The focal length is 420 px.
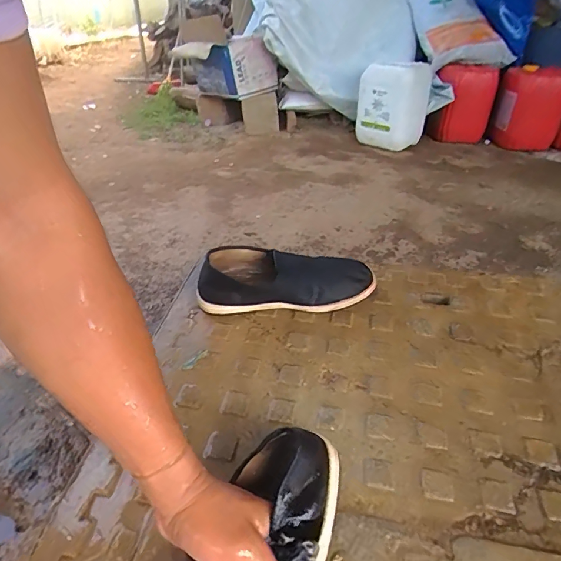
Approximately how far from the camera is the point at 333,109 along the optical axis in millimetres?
2529

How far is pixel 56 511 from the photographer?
15.26 inches

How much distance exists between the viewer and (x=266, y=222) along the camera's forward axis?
1370mm

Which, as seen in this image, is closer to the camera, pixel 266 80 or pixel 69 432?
pixel 69 432

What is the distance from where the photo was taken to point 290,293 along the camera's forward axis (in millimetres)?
568

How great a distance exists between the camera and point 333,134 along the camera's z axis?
242.4 centimetres

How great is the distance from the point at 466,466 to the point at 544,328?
242 mm

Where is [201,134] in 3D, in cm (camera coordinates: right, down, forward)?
(-48.6, -89.9, 257.0)

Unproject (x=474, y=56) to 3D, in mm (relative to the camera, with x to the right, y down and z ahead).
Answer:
(752, -868, 1621)

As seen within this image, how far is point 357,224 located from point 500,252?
0.43m

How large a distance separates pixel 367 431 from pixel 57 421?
582 millimetres

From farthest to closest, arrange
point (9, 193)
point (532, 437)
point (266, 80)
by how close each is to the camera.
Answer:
point (266, 80) → point (532, 437) → point (9, 193)

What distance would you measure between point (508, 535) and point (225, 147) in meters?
2.19

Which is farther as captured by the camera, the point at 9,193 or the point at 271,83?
the point at 271,83

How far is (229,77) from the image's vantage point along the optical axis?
2.46m

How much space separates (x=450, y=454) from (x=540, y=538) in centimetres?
9.5

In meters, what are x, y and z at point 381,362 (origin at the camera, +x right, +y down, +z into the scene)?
(0.126, 0.103, 0.523)

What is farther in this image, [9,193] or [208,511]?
[208,511]

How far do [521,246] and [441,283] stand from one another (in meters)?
0.75

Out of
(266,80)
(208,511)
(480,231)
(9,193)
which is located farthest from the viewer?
(266,80)

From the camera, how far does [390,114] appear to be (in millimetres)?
2110

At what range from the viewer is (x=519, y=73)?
1.60m

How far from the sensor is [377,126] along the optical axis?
2.12 m
